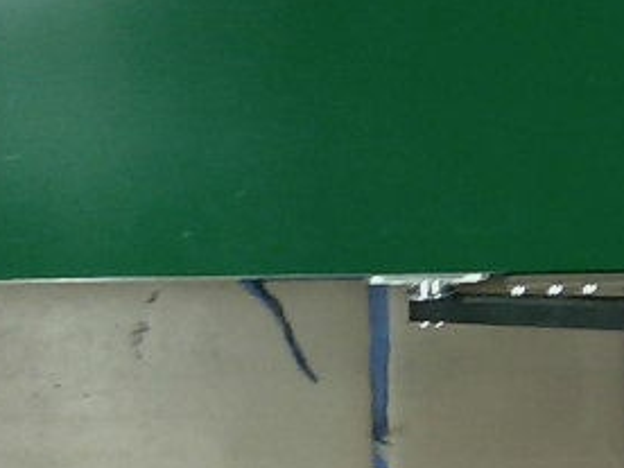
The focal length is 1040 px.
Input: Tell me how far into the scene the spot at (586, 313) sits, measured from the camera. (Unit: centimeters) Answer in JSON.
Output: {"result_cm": 41.9}
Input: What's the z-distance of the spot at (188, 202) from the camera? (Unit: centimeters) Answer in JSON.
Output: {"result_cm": 43.5}
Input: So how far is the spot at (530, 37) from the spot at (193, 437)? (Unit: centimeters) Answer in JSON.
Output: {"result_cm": 25.8}
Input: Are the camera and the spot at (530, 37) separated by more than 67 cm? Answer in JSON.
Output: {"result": false}
